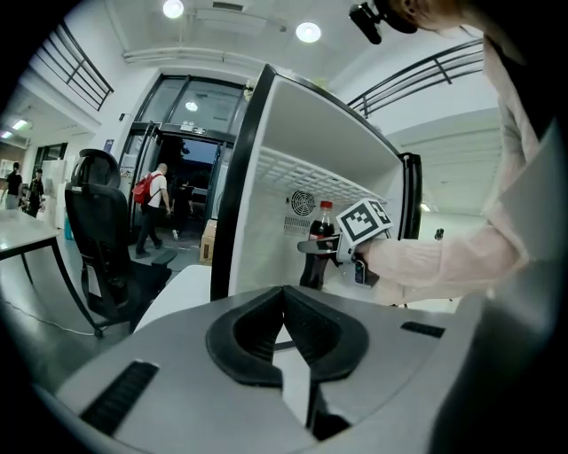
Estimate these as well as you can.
- Range to point x=203, y=167?
- approx. 282 cm
- Is the distance from the camera to point x=272, y=131 smaller than the distance from the camera to the fridge at x=267, y=178? Yes or no?
- yes
- From the camera's viewpoint, is point x=268, y=128 closer in than point x=187, y=284? Yes or no?
- yes
- At what distance from the camera does point x=393, y=229 appear?
- approx. 29 cm
- What distance separates point x=343, y=200 from the camera?
- approx. 41 cm
- I want to know how far point x=268, y=337 is from the camera.
- approx. 8 cm
